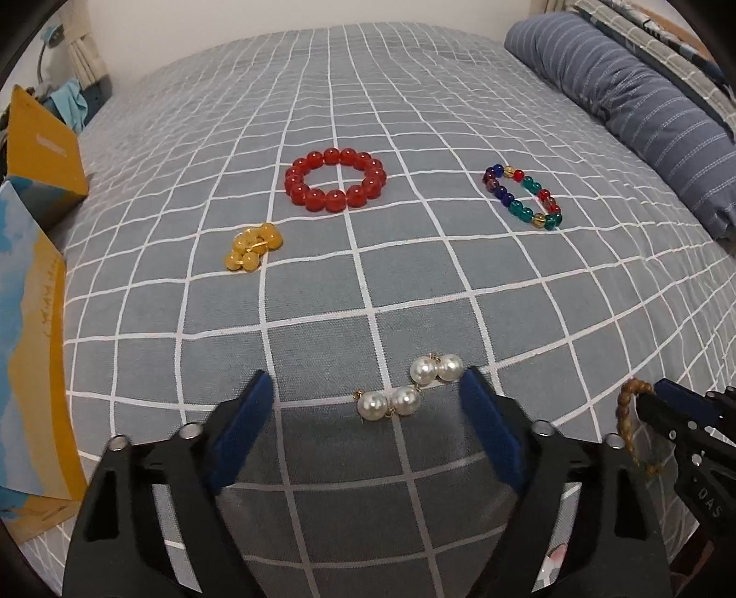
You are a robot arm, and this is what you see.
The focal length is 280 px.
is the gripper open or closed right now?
it's open.
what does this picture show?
a robot gripper is held over a bed with several beaded bracelets and pearl-like pieces laid out on it.
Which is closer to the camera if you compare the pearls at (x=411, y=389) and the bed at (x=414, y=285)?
the pearls
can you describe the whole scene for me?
a grey cover with white grid lines is spread out, with a red beaded bracelet, a multicoloured one, a small yellow beaded piece and some white pearl-like beads on top. there's a blue and yellow box on the left and a rolled-up striped blue-grey fabric on the right. black gripper fingers with blue pads reach in from the bottom, and part of another gripper-like device shows at the right edge near a brown beaded loop.
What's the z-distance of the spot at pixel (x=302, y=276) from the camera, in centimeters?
roughly 13.8 centimeters
